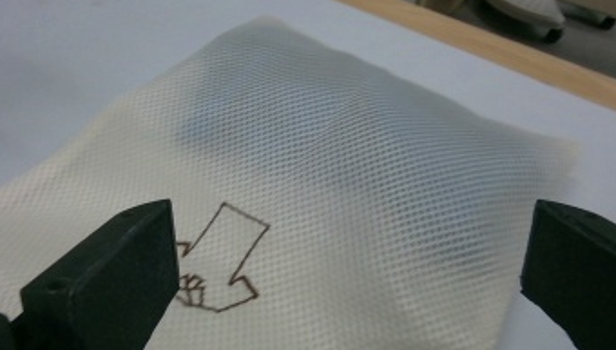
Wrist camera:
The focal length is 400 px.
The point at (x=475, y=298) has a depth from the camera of 0.195 meters.
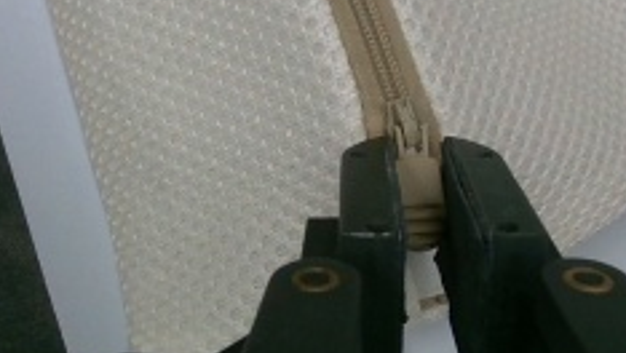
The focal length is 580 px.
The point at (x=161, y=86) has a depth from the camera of 0.115 meters.
